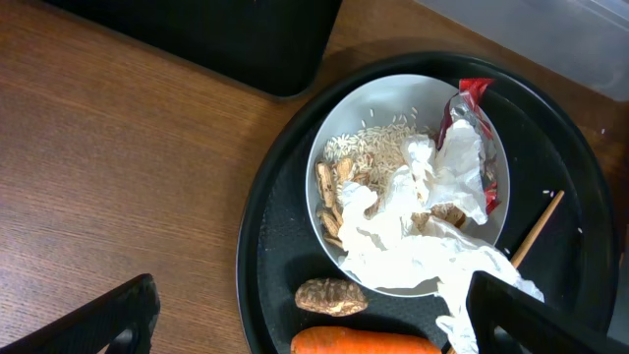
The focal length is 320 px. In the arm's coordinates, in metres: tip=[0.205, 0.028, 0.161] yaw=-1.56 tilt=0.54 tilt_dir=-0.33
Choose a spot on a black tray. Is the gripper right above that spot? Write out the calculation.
Black tray: at (571, 262)
Going straight down, the gripper lands at: (273, 230)
Offset right in the image ≈ 0.304 m
Offset up in the image ≈ -0.037 m
Image right, in the arm's axes = (cos(yaw), sin(yaw)) = (cos(-1.56), sin(-1.56)) = (0.011, -1.000)
Image up, in the arm's axes = (-sin(yaw), cos(yaw)) = (1.000, 0.011)
Move = offset right * image right + offset up * image up = 0.304 * (0.011, -1.000) + (-0.037) * (1.000, 0.011) = (-0.034, -0.304) m
New position = tip + move = (0.205, 0.028) + (-0.034, -0.304) = (0.171, -0.276) m
Distance to move = sqrt((-0.034)^2 + (-0.304)^2) = 0.306 m
Lined up (within 0.02 m)? 0.306 >= 0.02, so no
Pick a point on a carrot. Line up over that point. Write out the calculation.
Carrot: at (317, 339)
Going straight down, the gripper lands at: (273, 230)
Offset right in the image ≈ 0.036 m
Offset up in the image ≈ -0.086 m
Image right, in the arm's axes = (cos(yaw), sin(yaw)) = (cos(-1.56), sin(-1.56)) = (0.011, -1.000)
Image up, in the arm's axes = (-sin(yaw), cos(yaw)) = (1.000, 0.011)
Move = offset right * image right + offset up * image up = 0.036 * (0.011, -1.000) + (-0.086) * (1.000, 0.011) = (-0.086, -0.037) m
New position = tip + move = (0.205, 0.028) + (-0.086, -0.037) = (0.119, -0.009) m
Distance to move = sqrt((-0.086)^2 + (-0.037)^2) = 0.094 m
Lined up before moving (within 0.02 m)? 0.094 >= 0.02, so no
